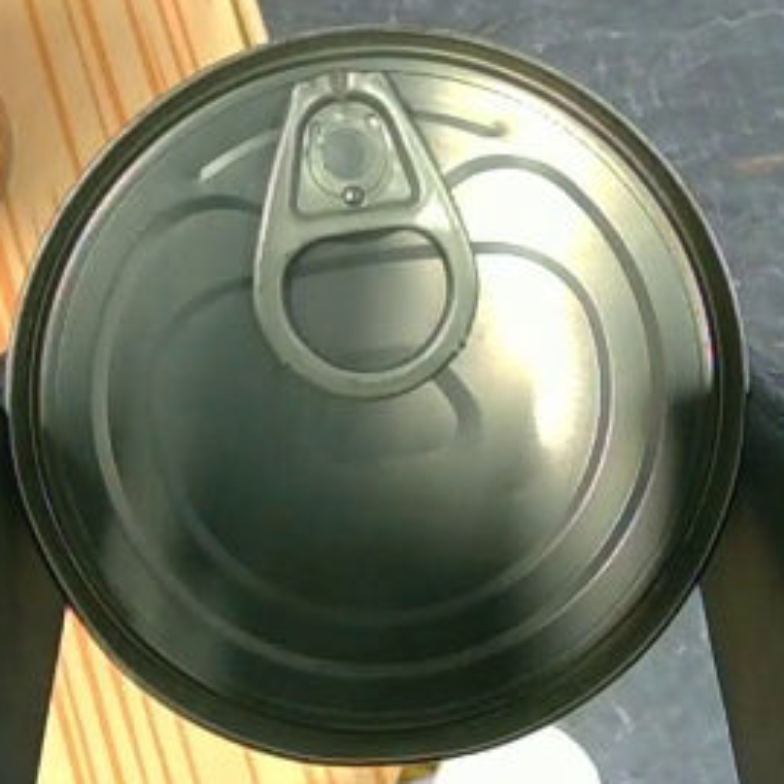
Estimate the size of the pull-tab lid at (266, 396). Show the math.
Real size ≈ 7.4 cm
Edge pixels: (10, 396), (741, 396)
Size in pixels = 741 - 10 = 731 px
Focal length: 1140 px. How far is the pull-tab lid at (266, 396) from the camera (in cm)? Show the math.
Depth = focal length * real size / size in pixels = 1140 * 7.4 / 731 = 11.5 cm
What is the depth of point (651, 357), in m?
0.12
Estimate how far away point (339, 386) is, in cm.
11.5
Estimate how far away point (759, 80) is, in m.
0.63
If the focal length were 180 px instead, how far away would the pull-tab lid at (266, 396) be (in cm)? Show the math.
Depth = focal length * real size / size in pixels = 180 * 7.4 / 731 = 1.8 cm
